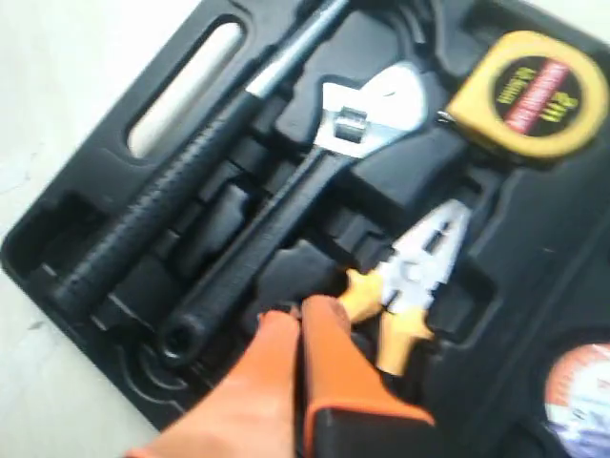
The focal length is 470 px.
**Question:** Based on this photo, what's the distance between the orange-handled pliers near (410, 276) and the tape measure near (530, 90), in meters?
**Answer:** 0.103 m

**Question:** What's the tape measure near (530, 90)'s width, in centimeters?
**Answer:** 6.0 cm

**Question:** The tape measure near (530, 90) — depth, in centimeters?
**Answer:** 22.1 cm

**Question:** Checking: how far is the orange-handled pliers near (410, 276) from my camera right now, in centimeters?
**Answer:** 21.8 cm

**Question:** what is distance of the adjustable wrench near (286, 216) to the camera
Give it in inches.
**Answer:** 9.0 in

